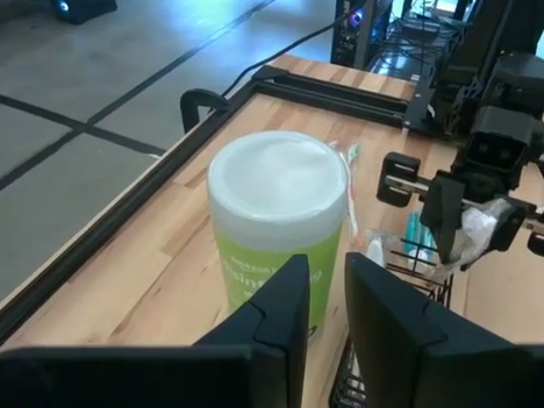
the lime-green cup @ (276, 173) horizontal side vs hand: Left.
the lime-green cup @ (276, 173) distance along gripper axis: 17.1 centimetres.
